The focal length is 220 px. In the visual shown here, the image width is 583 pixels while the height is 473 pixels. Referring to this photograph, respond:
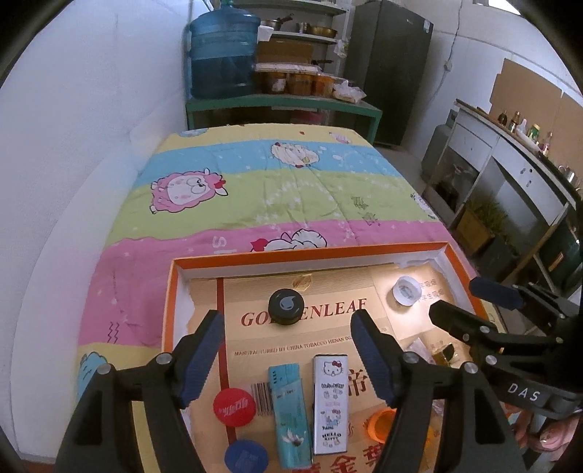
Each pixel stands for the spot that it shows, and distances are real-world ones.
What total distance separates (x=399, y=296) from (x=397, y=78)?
2.075m

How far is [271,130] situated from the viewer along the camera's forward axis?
0.453 meters

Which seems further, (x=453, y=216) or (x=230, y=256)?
(x=453, y=216)

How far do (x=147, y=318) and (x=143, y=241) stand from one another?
9.9 centimetres

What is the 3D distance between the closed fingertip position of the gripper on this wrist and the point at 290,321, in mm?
49

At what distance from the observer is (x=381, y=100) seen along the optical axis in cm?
147.7

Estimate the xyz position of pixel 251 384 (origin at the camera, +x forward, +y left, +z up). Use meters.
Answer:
(0.144, 0.027, -0.095)

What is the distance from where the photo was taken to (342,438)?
0.112 meters

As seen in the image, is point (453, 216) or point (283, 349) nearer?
point (283, 349)

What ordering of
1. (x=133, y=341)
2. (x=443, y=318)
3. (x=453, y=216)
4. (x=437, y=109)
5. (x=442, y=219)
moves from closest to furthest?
(x=443, y=318) → (x=133, y=341) → (x=453, y=216) → (x=442, y=219) → (x=437, y=109)

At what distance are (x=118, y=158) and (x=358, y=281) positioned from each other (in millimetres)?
377

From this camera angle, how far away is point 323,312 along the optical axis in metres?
0.189

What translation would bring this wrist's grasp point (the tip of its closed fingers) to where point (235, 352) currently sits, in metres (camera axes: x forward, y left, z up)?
(0.028, 0.041, -0.041)

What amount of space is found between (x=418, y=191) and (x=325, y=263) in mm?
1564

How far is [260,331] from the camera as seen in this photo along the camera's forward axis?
0.173 metres

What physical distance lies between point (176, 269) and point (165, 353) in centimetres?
11.1

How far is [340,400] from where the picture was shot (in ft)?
0.428

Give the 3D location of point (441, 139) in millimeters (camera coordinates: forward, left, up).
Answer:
(1131, -1069, 808)

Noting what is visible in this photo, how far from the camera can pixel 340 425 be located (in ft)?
0.389

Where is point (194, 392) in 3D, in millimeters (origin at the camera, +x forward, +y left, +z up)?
(67, 36, -52)

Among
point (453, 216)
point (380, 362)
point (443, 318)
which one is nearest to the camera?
point (380, 362)

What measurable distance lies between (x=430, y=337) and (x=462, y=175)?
1.415m

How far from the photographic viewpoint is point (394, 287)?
0.207 m

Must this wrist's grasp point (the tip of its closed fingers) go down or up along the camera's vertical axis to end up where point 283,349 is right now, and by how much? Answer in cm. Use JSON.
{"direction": "down", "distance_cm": 3.9}

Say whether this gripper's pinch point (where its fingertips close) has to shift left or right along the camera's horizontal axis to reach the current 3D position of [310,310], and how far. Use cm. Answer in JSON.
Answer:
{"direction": "right", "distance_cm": 2.0}

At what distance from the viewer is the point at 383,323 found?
7.29 inches
